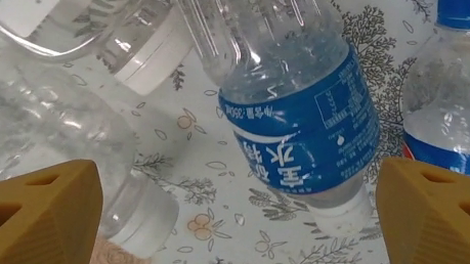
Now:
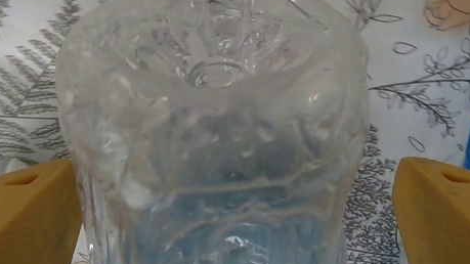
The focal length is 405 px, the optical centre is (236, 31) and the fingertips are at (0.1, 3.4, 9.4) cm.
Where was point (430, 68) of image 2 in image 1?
out of view
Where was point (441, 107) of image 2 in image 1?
[421, 0]
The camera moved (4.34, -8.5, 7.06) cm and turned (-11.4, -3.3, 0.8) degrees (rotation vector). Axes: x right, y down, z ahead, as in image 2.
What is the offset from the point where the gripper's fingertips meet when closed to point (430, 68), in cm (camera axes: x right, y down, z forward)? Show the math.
In image 1: out of view, so can't triangulate
Depth ≈ 12.4 cm
Right of the camera = (x − centre x) × depth / focal length = (430 − 236) × 12.4 / 405 = 5.9 cm
Down from the camera = (y − centre y) × depth / focal length = (68 − 31) × 12.4 / 405 = 1.1 cm
Offset = (right, down, depth) − fingertips = (5.9, 1.1, 12.4) − (0.1, 3.4, 9.4) = (5.8, -2.3, 3.0) cm
Between the fingers? no
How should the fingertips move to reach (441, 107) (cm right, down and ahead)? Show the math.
In image 1: (421, 0)
Lens distortion: small
Without the rotation = (421, 0) rotated by (11.4, 3.3, -0.8) degrees = (457, -89)
Disparity in y = -89 − 107 = -196 px
Pixels from centre = -89 − 31 = -120 px
Depth = (focal length × move down − pixels from centre × move ahead) / disparity = (405 × (-8.5) − (-120) × 7.06) / (-196) = (-3442.5 − (-847.2)) / (-196) = -2595.3 / (-196) = 13.2 cm
Right of the camera = (x − centre x) × depth / focal length = (441 − 236) × 13.2 / 405 = 6.7 cm
Down from the camera = (y − centre y) × depth / focal length = (107 − 31) × 13.2 / 405 = 2.5 cm
Offset = (right, down, depth) − fingertips = (6.7, 2.5, 13.2) − (0.1, 3.4, 9.4) = (6.6, -0.9, 3.8) cm
Between the fingers? no
